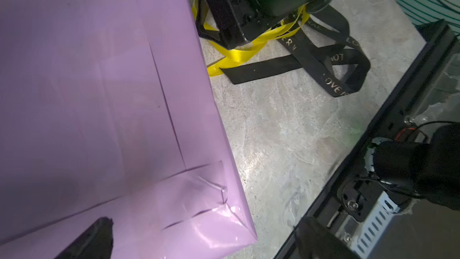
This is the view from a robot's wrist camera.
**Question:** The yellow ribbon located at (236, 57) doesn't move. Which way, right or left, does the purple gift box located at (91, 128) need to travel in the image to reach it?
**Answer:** right

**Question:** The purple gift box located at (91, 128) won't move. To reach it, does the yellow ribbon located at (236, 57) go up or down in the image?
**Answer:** down

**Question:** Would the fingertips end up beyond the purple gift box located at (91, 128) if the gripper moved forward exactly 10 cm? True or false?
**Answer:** true

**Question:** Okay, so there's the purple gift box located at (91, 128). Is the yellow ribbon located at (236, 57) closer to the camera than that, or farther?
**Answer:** farther

